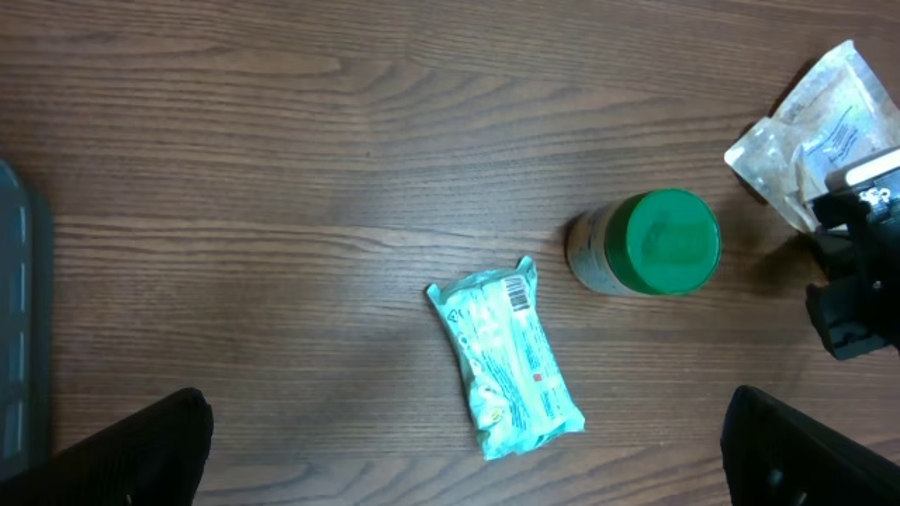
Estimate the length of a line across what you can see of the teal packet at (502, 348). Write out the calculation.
True span ≈ 12.6 cm
Endpoints: (478, 272), (534, 448)
Apparent span = √((534 − 478)² + (448 − 272)²) = 185 px
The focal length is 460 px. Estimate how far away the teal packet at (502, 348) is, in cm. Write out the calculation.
Depth = focal length × true span ÷ apparent span = 460 × 12.6 ÷ 185 = 31.3 cm
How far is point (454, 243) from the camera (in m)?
0.336
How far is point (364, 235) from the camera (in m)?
0.324
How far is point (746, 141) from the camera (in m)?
0.382
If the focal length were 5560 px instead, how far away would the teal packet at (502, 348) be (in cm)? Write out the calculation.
Depth = focal length × true span ÷ apparent span = 5560 × 12.6 ÷ 185 = 378.7 cm
